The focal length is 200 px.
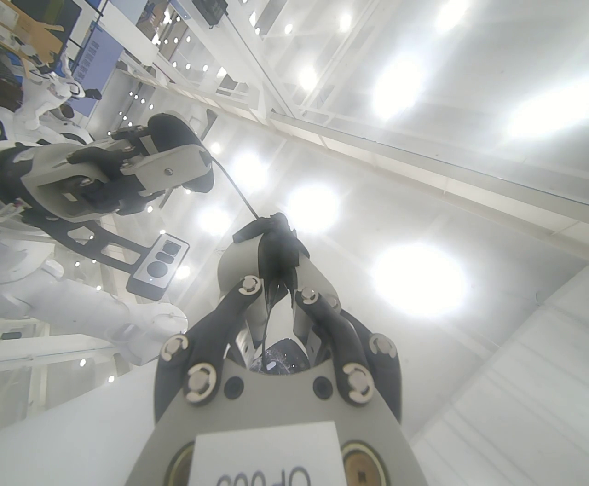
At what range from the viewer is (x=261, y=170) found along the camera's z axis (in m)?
5.443

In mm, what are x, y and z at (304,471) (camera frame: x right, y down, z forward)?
(5, 55, 49)

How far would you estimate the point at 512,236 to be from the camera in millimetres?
3304

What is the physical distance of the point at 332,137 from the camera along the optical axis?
4.630 metres

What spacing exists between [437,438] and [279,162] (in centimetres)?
635.9

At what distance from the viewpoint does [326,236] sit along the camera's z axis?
4665 millimetres

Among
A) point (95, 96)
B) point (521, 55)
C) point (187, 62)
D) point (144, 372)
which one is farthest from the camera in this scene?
point (187, 62)

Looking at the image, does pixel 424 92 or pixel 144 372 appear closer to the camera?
pixel 144 372

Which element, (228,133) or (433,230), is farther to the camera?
(228,133)

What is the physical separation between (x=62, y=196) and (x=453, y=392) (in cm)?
523.0

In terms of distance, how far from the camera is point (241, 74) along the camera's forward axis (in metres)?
5.023

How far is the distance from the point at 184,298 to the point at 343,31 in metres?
7.107

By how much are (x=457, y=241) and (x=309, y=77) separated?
16.123 feet

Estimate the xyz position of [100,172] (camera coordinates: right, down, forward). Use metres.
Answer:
(-0.115, -0.043, 0.129)

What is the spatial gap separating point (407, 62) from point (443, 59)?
0.567 metres

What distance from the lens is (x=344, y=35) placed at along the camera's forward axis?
4.447m

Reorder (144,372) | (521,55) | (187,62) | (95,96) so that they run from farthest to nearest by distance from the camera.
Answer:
1. (187,62)
2. (95,96)
3. (521,55)
4. (144,372)

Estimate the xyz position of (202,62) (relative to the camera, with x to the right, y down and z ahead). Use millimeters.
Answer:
(-2201, -4892, 5610)

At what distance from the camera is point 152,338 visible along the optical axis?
1.480 feet

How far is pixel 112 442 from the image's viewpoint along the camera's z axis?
10.24 inches

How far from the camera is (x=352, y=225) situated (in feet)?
14.724

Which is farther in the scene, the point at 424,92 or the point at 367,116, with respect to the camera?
the point at 367,116

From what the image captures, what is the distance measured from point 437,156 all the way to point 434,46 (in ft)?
6.139
